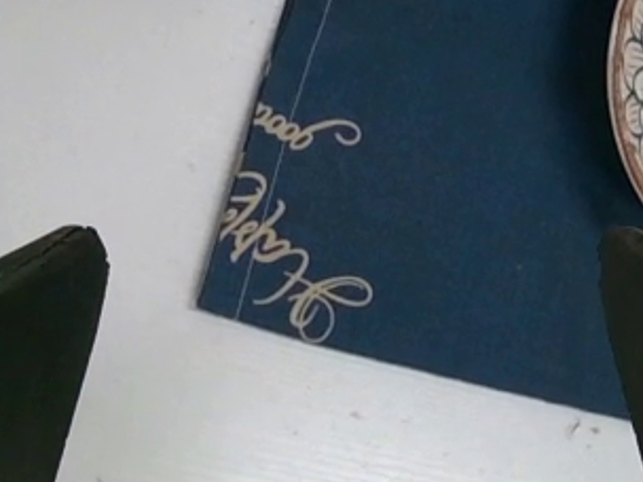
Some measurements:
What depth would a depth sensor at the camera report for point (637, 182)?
35.9 centimeters.

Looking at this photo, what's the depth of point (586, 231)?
39.5 centimeters.

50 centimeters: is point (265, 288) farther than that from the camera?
No.

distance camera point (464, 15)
37.4 centimeters.

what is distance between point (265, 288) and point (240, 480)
8.5 centimeters.

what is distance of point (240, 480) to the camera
37.9 centimeters.

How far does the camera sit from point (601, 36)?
38.7 centimeters.

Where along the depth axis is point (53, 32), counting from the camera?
34.4 centimeters.

